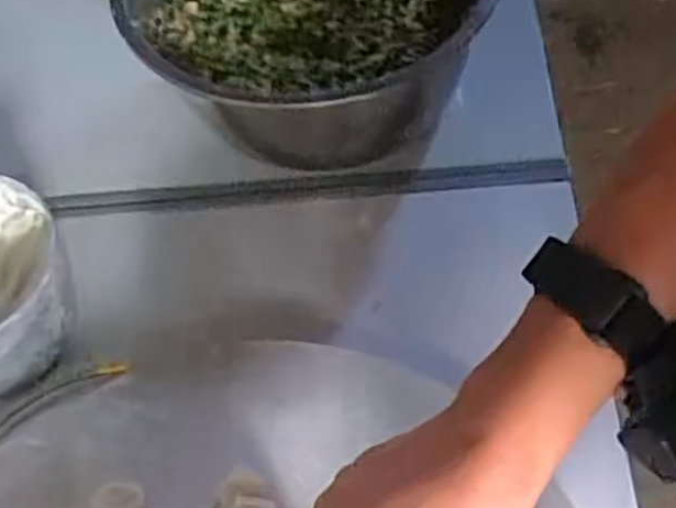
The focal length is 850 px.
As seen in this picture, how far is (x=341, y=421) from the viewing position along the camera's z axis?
0.522 m

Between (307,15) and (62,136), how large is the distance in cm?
23.6

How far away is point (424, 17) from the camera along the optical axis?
66.1cm

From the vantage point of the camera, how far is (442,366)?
1.791 ft

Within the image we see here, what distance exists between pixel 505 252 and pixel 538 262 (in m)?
0.248

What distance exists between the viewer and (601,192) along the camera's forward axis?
1.112 ft

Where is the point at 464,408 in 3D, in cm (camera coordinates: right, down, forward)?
(5.4, 6.5, 35.1)

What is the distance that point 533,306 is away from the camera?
0.347 m

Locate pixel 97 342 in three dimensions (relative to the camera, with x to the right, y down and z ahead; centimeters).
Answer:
(-15.9, 6.2, 59.5)

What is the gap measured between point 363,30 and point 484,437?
40.8 centimetres

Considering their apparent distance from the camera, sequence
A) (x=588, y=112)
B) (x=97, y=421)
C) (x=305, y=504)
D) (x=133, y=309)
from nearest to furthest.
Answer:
(x=305, y=504), (x=97, y=421), (x=133, y=309), (x=588, y=112)

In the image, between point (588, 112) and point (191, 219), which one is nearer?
point (191, 219)

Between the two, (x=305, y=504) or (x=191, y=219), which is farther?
(x=191, y=219)

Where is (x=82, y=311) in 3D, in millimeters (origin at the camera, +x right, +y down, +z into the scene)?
(-171, 42, 611)

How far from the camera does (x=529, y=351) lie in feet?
1.104

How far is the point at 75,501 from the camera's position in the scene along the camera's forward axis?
502mm

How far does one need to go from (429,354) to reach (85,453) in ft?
0.718

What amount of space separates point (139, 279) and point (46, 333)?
0.262 ft

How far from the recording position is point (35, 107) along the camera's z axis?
77.5 cm

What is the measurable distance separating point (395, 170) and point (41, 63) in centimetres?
34.9

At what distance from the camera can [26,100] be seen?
2.544 feet

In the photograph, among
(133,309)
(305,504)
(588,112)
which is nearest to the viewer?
(305,504)
